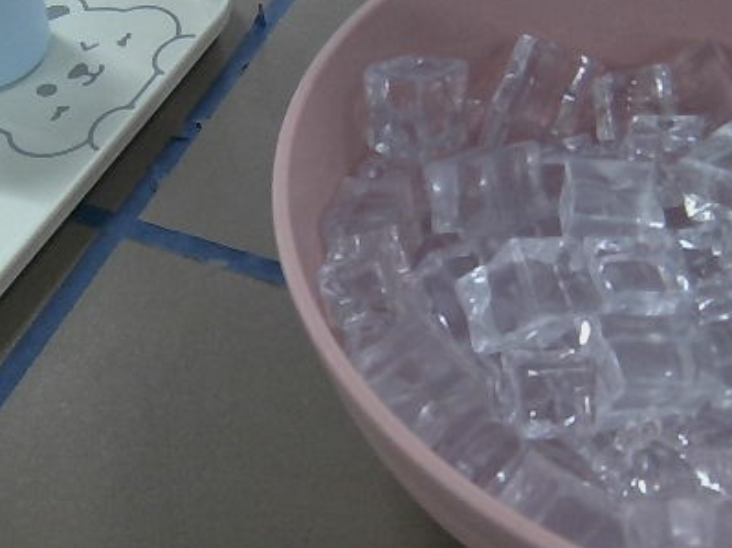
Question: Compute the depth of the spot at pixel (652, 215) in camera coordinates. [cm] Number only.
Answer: 23.1

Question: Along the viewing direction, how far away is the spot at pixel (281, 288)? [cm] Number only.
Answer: 29.6

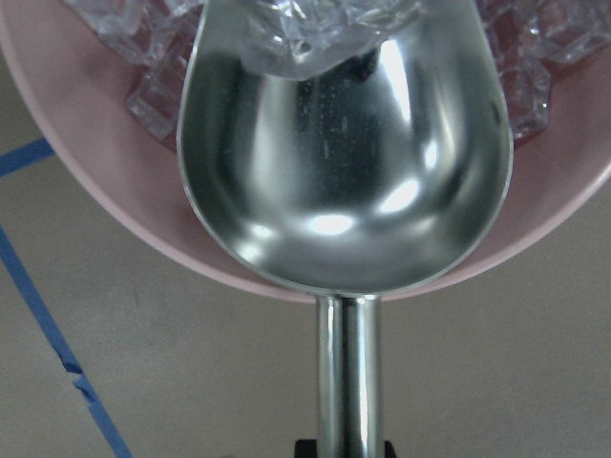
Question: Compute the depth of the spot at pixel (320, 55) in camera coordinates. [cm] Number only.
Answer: 14.9

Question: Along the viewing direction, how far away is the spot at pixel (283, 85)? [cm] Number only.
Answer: 14.5

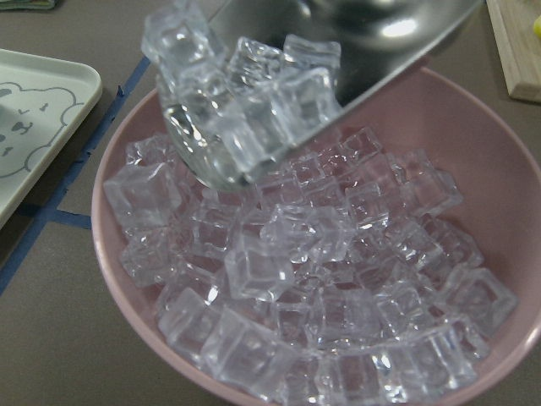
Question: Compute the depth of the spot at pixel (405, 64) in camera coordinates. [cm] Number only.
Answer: 16.9

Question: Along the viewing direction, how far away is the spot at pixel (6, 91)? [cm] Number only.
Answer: 34.3

